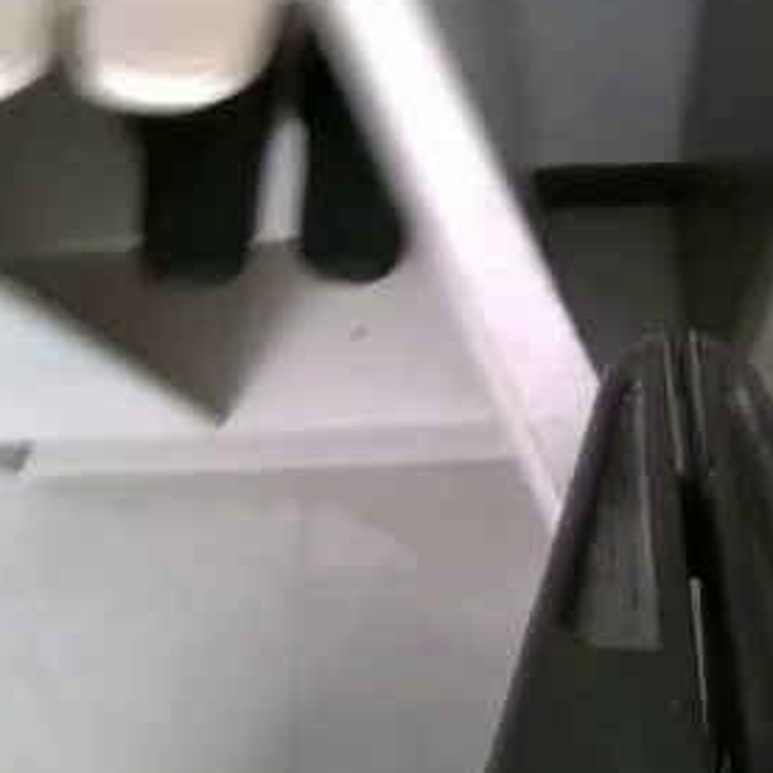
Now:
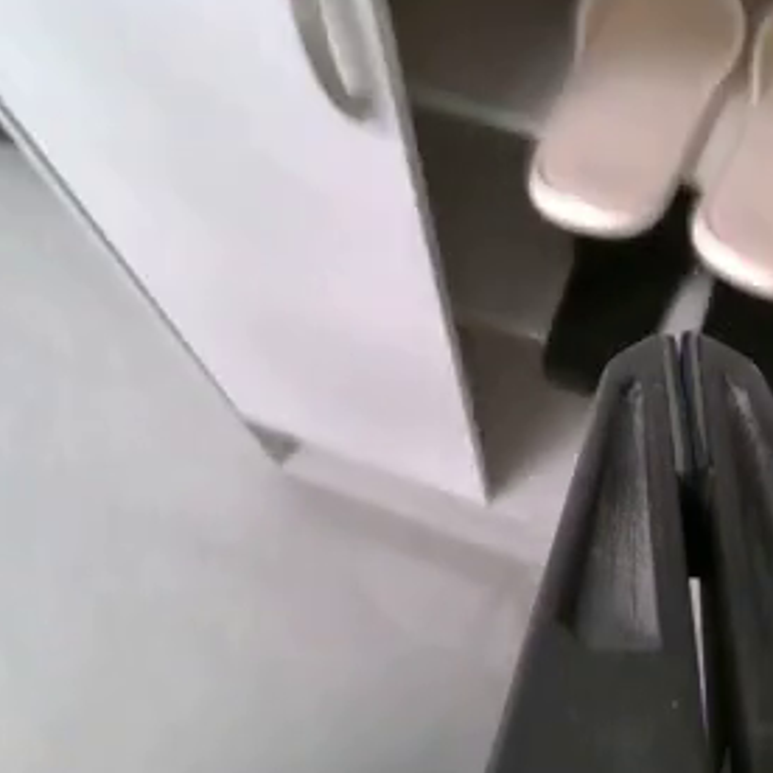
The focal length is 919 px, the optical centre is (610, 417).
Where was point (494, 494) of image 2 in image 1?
[221, 417]
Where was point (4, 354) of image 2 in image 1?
out of view
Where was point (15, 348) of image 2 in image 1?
out of view
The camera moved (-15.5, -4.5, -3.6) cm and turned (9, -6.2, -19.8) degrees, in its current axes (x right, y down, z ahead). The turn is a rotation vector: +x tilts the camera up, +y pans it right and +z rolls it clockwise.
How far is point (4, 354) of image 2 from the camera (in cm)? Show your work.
In image 1: out of view, so can't triangulate
Depth ≈ 104.9 cm
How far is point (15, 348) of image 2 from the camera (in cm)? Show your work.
In image 1: out of view, so can't triangulate
Depth ≈ 105.1 cm
